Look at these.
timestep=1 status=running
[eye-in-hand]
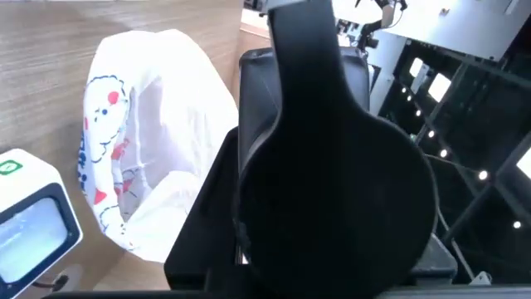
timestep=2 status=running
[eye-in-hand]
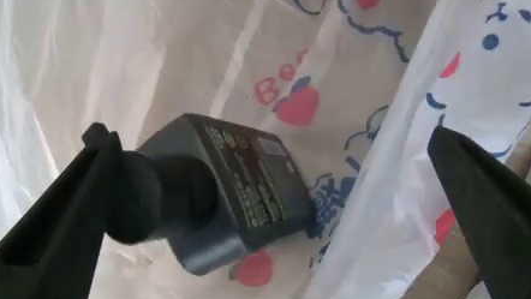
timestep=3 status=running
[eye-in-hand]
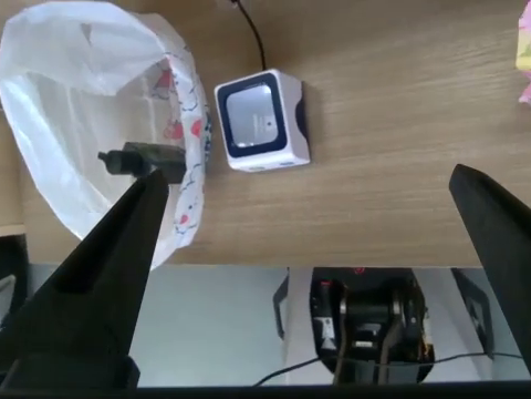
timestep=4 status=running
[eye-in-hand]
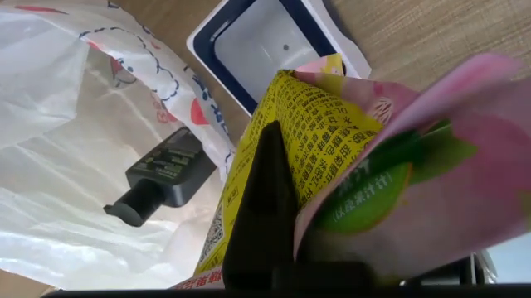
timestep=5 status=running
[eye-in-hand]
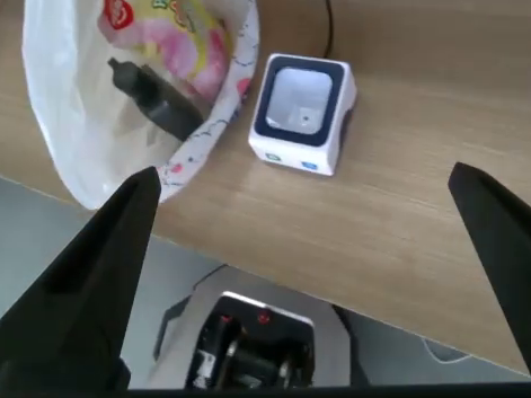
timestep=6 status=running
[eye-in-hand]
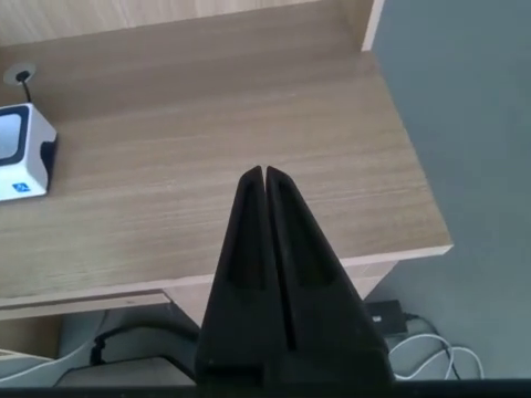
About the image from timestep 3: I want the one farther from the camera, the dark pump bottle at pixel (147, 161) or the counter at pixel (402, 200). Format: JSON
{"answer": "dark pump bottle"}

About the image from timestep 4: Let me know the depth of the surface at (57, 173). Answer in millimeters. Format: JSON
{"answer_mm": 308}

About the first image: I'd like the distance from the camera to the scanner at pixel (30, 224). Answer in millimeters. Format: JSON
{"answer_mm": 252}

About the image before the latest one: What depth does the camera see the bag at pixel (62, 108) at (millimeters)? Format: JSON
{"answer_mm": 401}

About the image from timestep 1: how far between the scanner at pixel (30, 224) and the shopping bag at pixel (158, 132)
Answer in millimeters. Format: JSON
{"answer_mm": 239}

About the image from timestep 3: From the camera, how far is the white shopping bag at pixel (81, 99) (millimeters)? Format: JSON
{"answer_mm": 545}

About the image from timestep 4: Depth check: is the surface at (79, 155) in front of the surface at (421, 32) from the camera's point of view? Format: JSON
{"answer": false}

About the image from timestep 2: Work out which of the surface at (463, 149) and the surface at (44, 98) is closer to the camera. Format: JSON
{"answer": "surface at (463, 149)"}

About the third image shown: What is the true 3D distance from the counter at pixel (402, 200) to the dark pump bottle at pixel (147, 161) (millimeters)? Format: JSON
{"answer_mm": 324}

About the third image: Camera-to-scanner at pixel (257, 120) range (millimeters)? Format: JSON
{"answer_mm": 437}

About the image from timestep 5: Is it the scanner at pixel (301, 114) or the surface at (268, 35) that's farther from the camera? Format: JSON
{"answer": "surface at (268, 35)"}

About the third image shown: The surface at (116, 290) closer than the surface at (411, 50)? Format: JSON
{"answer": true}

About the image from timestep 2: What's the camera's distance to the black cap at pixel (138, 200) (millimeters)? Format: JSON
{"answer_mm": 120}

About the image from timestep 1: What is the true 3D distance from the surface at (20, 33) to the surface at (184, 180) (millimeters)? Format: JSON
{"answer_mm": 306}

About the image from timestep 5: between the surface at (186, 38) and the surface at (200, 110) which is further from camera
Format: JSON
{"answer": "surface at (200, 110)"}

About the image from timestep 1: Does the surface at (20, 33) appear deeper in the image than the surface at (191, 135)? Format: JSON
{"answer": false}

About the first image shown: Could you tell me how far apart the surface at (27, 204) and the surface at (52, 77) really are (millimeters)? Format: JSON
{"answer_mm": 135}

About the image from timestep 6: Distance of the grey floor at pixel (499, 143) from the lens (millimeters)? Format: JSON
{"answer_mm": 1328}

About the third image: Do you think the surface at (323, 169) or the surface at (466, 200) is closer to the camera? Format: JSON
{"answer": "surface at (466, 200)"}

